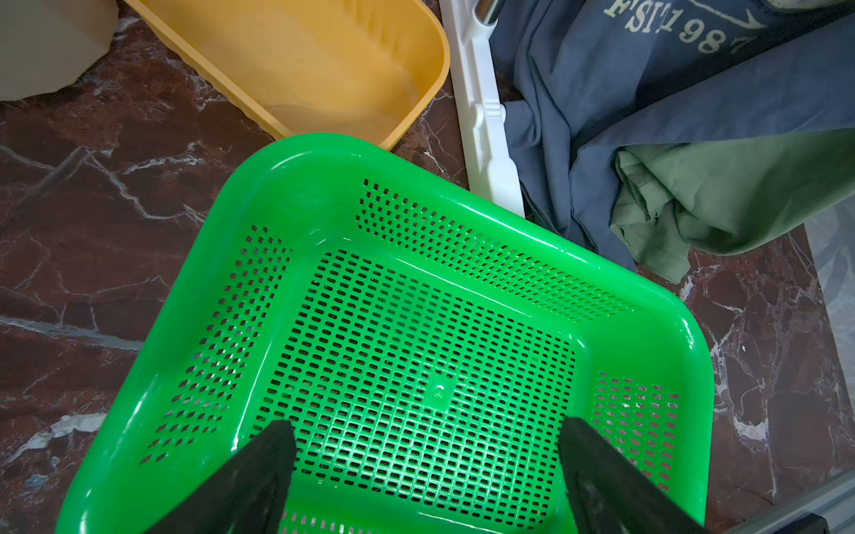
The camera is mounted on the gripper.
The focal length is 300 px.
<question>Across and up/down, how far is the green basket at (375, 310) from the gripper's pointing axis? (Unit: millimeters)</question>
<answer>Left by 44 millimetres, then down by 64 millimetres</answer>
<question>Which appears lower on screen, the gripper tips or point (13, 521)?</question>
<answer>Point (13, 521)</answer>
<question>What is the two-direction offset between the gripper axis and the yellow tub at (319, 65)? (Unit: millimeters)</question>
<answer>Left by 101 millimetres, then up by 118 millimetres</answer>
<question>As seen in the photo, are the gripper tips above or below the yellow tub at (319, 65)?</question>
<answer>Below</answer>
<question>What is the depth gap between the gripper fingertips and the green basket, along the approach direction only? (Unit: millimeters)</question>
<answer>157 millimetres</answer>
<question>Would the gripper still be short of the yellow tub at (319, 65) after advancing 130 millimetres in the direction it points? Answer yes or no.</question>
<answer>Yes</answer>
